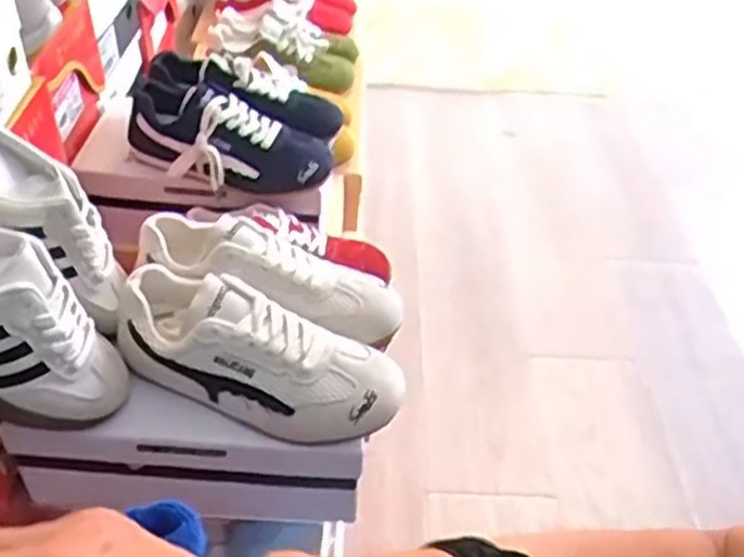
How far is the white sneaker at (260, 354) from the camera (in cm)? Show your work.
Opposite edges: (123, 287), (397, 413)
True size across the line of sight ~ 23.5 cm
Size in the image = sqrt((397 - 123)**2 + (413 - 287)**2) = 302 px
Focal length ~ 790 px
Distance = focal length * true size / size in the image = 790 * 23.5 / 302 = 61.5 cm
